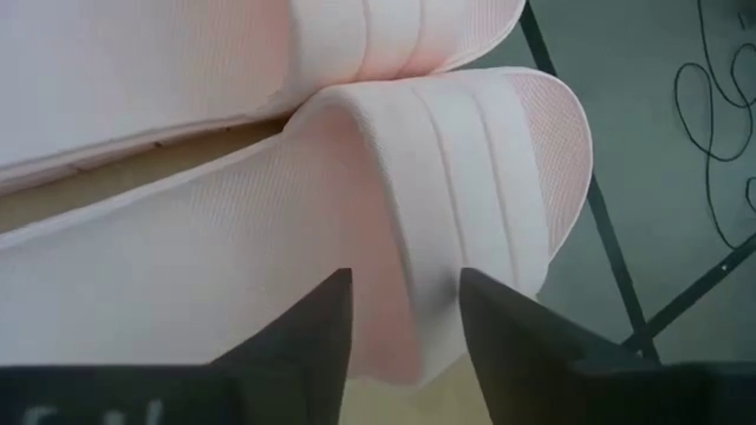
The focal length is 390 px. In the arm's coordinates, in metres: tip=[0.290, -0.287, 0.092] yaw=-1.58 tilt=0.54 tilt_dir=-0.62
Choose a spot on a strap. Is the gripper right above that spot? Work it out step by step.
Strap: pixel (443, 202)
Where the gripper would land: (405, 279)
Gap right in the picture ≈ 0.013 m
Gap up in the picture ≈ 0.023 m
Picture right, in the arm's axes = (cos(yaw), sin(yaw)) = (cos(-1.58), sin(-1.58)) = (-0.009, -1.000)
Picture up, in the arm's axes = (-sin(yaw), cos(yaw)) = (1.000, -0.009)
Move = gap right × picture right + gap up × picture up = 0.013 × (-0.009, -1.000) + 0.023 × (1.000, -0.009) = (0.023, -0.013) m
Target = tip + move = (0.290, -0.287) + (0.023, -0.013) = (0.313, -0.300) m
Length of the move = √(0.023² + (-0.013)²) = 0.026 m
Lined up (within 0.02 m)? 0.026 ≥ 0.02, so no
